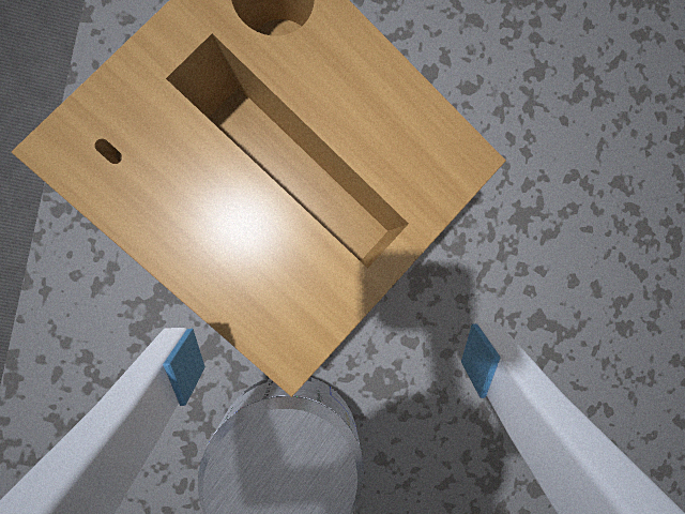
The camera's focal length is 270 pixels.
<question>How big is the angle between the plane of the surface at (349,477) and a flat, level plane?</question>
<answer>0°.</answer>
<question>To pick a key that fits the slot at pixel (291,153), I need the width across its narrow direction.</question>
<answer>1 inch.</answer>
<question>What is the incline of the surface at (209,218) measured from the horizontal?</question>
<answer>0°.</answer>
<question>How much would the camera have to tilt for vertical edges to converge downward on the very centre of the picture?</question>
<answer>5°.</answer>
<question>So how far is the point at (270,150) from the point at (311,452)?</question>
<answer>6 inches.</answer>
